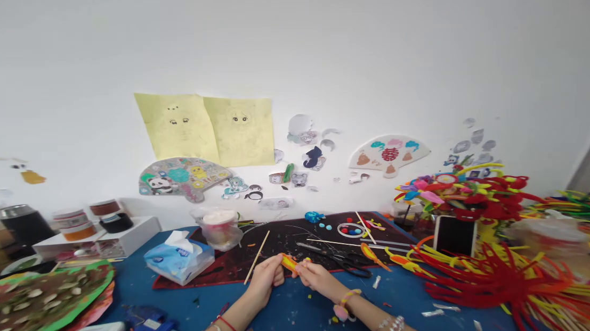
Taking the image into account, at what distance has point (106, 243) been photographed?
51.2 centimetres

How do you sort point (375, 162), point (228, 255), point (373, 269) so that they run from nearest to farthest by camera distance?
point (373, 269) < point (228, 255) < point (375, 162)

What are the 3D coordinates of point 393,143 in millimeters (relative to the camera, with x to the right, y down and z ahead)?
(379, -107, 692)

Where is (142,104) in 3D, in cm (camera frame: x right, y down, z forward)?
(-47.1, -24.7, 51.3)

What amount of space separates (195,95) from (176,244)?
22.37 inches

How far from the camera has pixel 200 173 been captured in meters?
0.59

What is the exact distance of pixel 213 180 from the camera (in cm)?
59.8

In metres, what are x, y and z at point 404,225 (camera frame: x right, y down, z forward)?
(0.421, 0.311, 0.657)

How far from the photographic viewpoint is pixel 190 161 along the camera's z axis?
57.4cm

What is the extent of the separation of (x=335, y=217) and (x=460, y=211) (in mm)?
356

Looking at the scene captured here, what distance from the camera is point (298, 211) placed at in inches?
27.08

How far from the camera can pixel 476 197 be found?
0.42 metres

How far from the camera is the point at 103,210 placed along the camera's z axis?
521 millimetres

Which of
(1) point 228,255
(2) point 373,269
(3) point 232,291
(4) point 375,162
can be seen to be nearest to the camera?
(3) point 232,291

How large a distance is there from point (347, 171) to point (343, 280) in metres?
0.46

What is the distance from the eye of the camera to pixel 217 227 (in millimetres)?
439

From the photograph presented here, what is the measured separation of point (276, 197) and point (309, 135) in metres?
0.34

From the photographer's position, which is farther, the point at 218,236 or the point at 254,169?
the point at 254,169

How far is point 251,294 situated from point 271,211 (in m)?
0.40

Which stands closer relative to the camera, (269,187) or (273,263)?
(273,263)

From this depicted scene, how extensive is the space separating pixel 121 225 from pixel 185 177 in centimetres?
28.4

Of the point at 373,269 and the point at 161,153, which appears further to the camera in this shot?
the point at 161,153

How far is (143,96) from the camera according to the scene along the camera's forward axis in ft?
1.67
